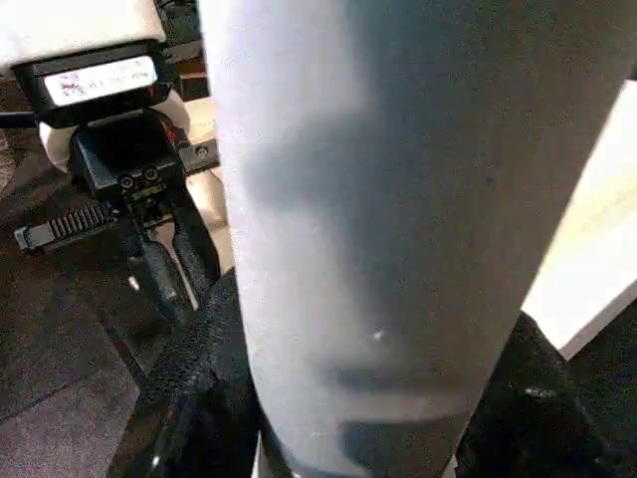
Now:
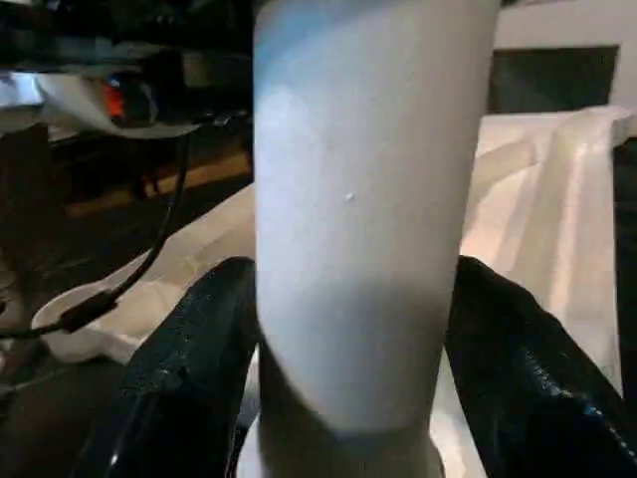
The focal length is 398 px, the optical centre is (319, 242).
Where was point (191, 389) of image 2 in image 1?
on the gripper
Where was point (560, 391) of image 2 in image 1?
on the gripper
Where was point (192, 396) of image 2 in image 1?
on the gripper
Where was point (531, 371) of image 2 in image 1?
on the gripper
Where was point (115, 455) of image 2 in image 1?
on the gripper
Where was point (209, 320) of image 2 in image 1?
on the gripper
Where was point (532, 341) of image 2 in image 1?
on the gripper
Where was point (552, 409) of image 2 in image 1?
on the gripper
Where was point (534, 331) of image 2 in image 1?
on the gripper
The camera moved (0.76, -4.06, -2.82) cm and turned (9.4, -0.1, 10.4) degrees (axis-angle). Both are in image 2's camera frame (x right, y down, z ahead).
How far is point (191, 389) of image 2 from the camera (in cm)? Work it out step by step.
Same point in image 1: it moves with the camera, so can't triangulate
Estimated depth ≈ 6.4 cm
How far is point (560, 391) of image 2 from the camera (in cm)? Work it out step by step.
Same point in image 1: it moves with the camera, so can't triangulate
Estimated depth ≈ 6.1 cm
